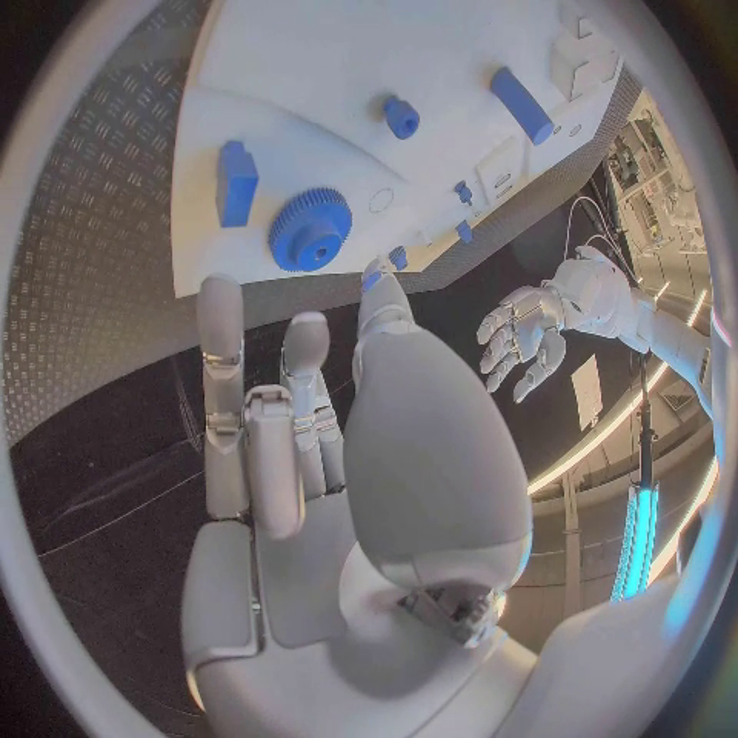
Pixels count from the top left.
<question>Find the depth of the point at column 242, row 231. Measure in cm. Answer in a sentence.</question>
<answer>Its depth is about 10.7 cm.</answer>
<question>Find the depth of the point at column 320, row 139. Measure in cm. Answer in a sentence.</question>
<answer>Its depth is about 8.1 cm.</answer>
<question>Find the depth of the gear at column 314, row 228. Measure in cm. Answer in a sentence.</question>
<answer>Its depth is about 11.9 cm.</answer>
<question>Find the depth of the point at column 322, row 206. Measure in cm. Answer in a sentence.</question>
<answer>Its depth is about 11.3 cm.</answer>
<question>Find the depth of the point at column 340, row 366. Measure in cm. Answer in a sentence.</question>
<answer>Its depth is about 94.9 cm.</answer>
